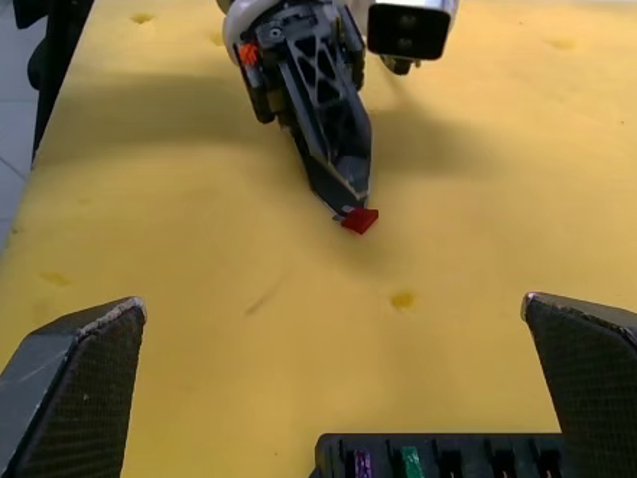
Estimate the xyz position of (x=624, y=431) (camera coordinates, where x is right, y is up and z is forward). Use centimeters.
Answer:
(4.1, -2.6, 7.6)

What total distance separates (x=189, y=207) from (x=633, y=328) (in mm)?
229

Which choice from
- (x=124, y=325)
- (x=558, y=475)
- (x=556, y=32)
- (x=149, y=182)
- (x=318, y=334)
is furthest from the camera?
(x=556, y=32)

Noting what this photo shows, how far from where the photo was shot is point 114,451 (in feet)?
0.27

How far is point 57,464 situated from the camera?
6.2 cm

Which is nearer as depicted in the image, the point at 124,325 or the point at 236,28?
the point at 124,325

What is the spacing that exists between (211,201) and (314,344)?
0.311ft

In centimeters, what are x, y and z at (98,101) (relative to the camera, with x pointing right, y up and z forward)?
(-13.1, 8.2, 33.3)

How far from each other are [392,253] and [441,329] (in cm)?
4.5

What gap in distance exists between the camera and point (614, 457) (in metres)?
0.08

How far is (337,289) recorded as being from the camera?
0.26 metres

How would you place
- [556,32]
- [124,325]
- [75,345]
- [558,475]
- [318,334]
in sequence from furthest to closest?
1. [556,32]
2. [318,334]
3. [558,475]
4. [124,325]
5. [75,345]

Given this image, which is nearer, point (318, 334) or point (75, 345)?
point (75, 345)

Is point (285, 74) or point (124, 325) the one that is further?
point (285, 74)

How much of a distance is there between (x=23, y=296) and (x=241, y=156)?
0.13 meters

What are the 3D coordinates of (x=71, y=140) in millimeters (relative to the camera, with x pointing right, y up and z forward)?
(-136, 54, 306)

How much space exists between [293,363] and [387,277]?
64mm

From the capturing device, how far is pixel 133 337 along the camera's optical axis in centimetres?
9.8

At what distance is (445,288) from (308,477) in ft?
0.36

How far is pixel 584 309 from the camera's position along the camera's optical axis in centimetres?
9.1

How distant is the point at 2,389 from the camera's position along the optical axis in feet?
0.21

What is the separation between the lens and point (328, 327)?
0.24 metres

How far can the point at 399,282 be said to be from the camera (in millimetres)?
262
